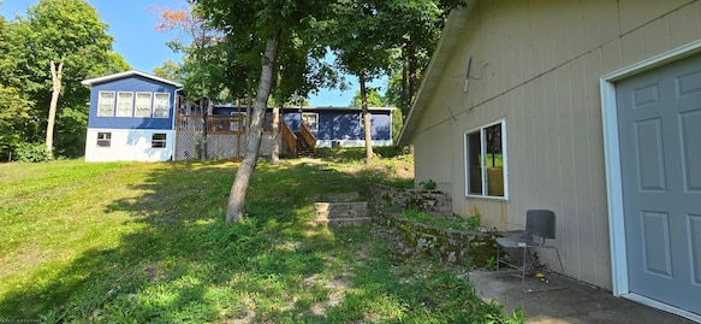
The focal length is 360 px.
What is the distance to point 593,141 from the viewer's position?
143 inches

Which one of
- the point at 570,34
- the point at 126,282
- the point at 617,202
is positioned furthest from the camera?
the point at 126,282

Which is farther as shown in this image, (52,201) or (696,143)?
(52,201)

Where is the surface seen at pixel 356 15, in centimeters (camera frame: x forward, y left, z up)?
(671, -12, 273)

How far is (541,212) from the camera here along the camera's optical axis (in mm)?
3923

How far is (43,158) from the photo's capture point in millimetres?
22006

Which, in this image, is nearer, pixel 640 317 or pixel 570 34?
pixel 640 317

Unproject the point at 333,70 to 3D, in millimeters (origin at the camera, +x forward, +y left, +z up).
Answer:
(17265, 794, 4373)

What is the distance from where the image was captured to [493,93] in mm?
5715

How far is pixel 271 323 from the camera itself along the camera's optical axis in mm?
3429

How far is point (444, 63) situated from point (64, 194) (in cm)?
1100

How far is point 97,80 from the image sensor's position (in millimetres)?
19525

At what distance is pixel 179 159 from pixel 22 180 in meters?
6.87

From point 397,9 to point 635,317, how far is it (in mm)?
5179

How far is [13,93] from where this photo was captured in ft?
71.4

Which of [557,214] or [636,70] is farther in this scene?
[557,214]

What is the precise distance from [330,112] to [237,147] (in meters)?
7.76

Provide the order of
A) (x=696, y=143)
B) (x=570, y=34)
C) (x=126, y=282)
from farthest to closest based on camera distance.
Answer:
(x=126, y=282)
(x=570, y=34)
(x=696, y=143)

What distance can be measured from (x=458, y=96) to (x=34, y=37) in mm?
27800

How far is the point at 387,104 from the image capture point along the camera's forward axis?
112ft

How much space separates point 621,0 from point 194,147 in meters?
19.5

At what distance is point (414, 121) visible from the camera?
9.99 meters

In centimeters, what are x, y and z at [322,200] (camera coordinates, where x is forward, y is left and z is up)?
(932, 71, -98)
